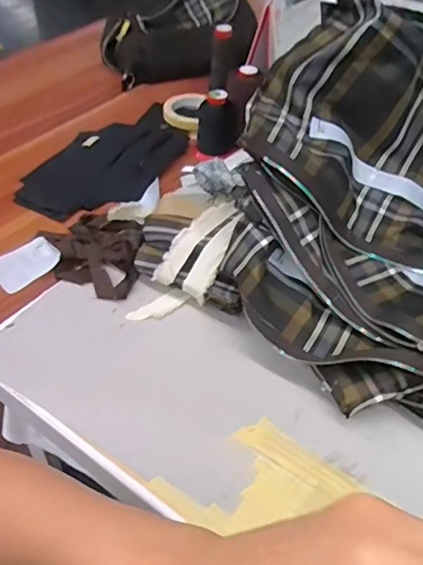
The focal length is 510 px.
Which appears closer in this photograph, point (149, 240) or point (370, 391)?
point (370, 391)

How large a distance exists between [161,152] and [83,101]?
0.809 ft

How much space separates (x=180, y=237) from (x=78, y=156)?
12.52 inches

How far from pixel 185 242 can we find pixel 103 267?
0.375ft

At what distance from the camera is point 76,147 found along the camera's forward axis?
0.824m

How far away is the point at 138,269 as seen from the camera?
2.044 ft

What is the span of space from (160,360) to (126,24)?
0.761 meters

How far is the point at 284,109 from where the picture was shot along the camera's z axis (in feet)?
1.858

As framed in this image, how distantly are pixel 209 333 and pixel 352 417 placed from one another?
0.578 feet

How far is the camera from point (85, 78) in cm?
98.7

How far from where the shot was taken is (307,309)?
0.536 meters

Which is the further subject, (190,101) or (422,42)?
(190,101)

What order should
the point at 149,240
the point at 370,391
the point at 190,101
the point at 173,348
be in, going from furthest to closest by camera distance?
the point at 190,101 > the point at 149,240 > the point at 173,348 > the point at 370,391

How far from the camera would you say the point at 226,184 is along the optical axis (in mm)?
691

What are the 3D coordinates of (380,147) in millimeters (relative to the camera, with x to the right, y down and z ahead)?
(183, -145, 594)

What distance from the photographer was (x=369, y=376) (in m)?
0.496

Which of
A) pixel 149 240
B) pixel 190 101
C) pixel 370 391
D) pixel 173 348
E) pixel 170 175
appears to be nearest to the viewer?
pixel 370 391

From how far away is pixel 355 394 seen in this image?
19.23 inches

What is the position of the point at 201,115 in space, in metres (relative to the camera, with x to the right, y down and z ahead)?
(-0.018, -0.258, 0.833)

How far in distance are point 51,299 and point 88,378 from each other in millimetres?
127

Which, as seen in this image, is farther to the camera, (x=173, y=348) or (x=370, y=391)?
(x=173, y=348)

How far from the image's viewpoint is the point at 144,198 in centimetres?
71.0

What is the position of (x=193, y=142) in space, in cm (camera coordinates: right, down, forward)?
(-3.0, -22.4, 85.4)
